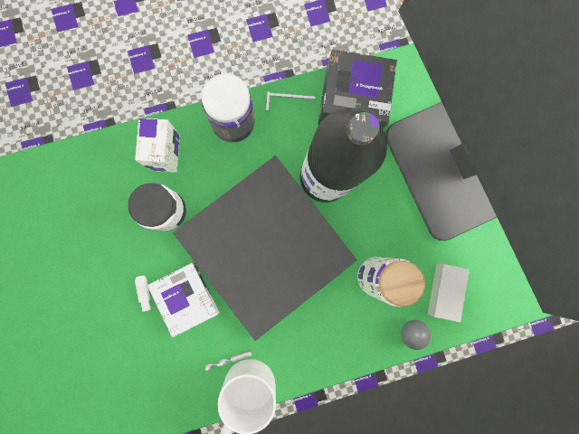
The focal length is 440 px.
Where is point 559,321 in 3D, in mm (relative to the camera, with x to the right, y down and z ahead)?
(858, 332, 1399)

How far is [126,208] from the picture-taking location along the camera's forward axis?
73.1 centimetres

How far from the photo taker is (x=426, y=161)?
0.748 meters

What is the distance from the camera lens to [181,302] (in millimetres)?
698

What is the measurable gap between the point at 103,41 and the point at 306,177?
1.091 m

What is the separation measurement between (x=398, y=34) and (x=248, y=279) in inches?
43.44

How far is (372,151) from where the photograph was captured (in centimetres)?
47.8

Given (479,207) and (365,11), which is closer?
(479,207)

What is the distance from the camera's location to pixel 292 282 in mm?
704

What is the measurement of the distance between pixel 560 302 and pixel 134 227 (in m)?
0.654

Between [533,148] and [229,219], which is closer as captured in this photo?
[533,148]

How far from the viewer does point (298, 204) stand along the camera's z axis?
71.3cm

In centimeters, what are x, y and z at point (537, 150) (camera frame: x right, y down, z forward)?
(29.5, -7.9, 52.3)

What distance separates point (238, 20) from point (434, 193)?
0.993 meters

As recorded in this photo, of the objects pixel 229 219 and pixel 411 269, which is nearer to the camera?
pixel 411 269

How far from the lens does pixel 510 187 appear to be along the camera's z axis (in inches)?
23.98

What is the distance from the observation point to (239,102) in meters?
0.623
